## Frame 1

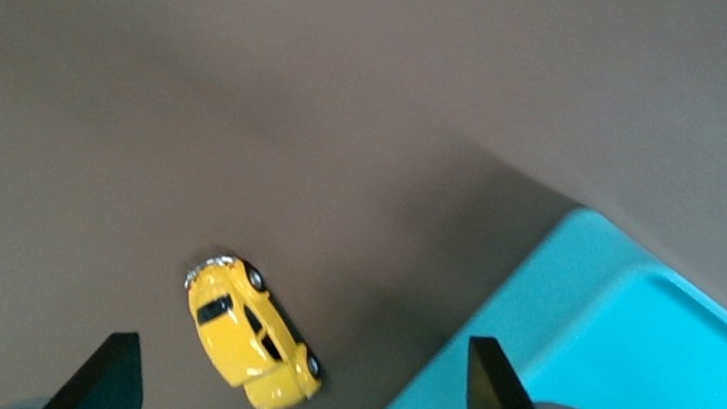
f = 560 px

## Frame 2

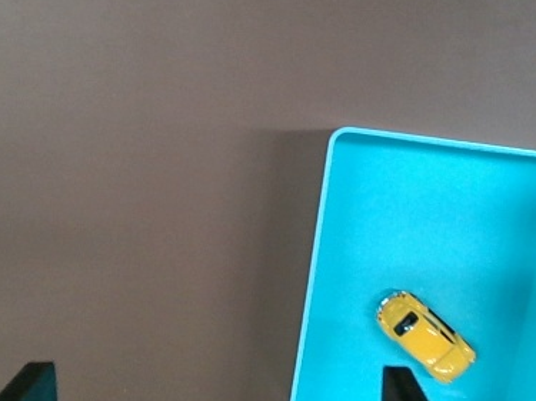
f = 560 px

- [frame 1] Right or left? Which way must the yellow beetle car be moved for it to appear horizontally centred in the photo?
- right
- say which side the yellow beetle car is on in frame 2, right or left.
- right
